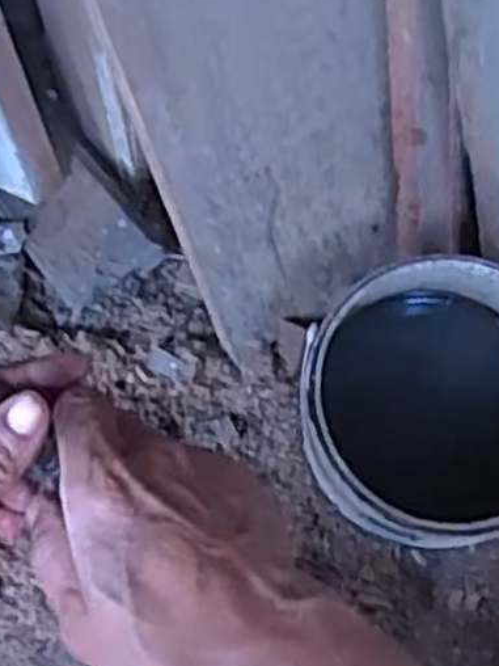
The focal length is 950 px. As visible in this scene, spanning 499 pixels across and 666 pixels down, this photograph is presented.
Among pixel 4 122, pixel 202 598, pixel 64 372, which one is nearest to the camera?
pixel 202 598

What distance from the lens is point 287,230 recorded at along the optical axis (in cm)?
73.2

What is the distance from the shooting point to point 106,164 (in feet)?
2.85

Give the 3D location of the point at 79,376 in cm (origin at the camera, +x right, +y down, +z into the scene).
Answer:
(-7.4, 1.9, 41.9)

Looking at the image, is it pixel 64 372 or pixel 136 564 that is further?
pixel 64 372

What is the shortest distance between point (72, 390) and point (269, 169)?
0.32 m

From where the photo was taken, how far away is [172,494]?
0.37 meters

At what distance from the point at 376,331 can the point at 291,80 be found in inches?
7.64

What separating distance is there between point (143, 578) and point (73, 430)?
0.07 meters

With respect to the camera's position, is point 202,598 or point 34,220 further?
point 34,220

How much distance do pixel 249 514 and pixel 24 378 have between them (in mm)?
111

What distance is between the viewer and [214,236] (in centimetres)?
70.1

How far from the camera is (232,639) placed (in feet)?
1.15

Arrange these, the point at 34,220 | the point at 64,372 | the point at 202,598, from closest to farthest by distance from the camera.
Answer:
the point at 202,598 → the point at 64,372 → the point at 34,220

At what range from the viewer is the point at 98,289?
2.693ft

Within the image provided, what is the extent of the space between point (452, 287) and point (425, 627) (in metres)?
0.27

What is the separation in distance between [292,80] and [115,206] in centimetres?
24.1

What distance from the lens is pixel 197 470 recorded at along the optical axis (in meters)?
0.39

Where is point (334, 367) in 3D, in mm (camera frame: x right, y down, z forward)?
(64, 25, 716)

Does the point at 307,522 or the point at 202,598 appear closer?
the point at 202,598

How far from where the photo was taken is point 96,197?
834 mm

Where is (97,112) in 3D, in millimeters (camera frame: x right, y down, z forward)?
(-133, -194, 827)

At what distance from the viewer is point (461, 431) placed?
70.7 cm
